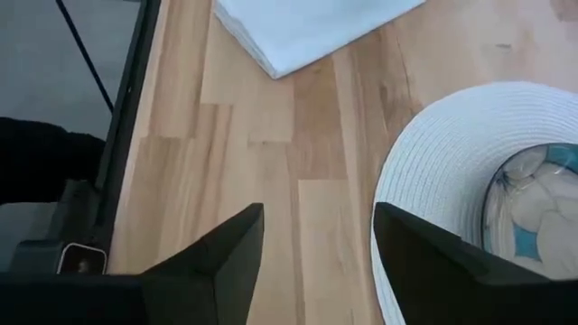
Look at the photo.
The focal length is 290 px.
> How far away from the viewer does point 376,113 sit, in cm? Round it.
29 centimeters
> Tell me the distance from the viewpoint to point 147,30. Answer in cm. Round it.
29 centimeters
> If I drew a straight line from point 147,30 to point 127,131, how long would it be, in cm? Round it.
12 centimeters
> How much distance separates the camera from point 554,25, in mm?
371 millimeters
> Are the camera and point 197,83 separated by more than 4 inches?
yes
